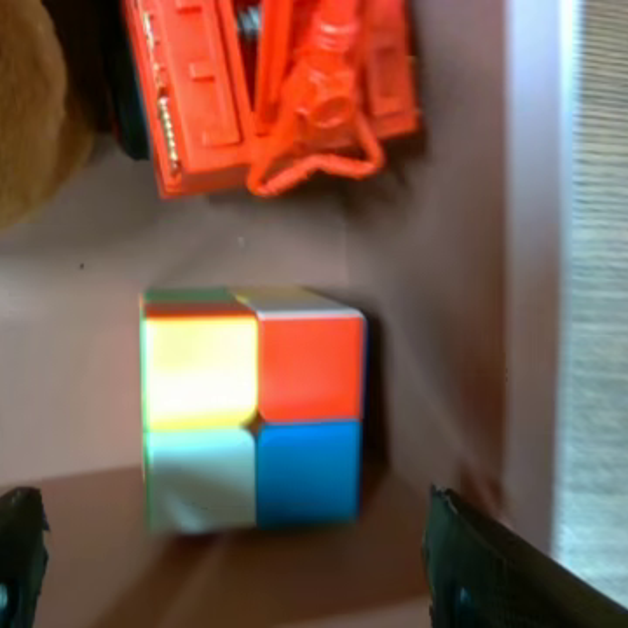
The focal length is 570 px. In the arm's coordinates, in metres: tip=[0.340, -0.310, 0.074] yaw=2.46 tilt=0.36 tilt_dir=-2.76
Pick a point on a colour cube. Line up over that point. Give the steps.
Colour cube: at (250, 351)
Spot straight below the gripper: (188, 388)
Gap right in the image ≈ 0.011 m
Gap up in the image ≈ 0.020 m
Image right, in the arm's axes = (cos(yaw), sin(yaw)) = (cos(2.46), sin(2.46)) = (-0.777, 0.630)
Image up, in the arm's axes = (-sin(yaw), cos(yaw)) = (-0.630, -0.777)
Move = gap right · image right + gap up · image up = 0.011 · (-0.777, 0.630) + 0.020 · (-0.630, -0.777) = (-0.021, -0.009) m
Target = tip + move = (0.340, -0.310) + (-0.021, -0.009) = (0.319, -0.319) m
Distance to move = √((-0.021)² + (-0.009)²) = 0.023 m
Lined up before the move (within 0.02 m)? 0.023 ≥ 0.02, so no
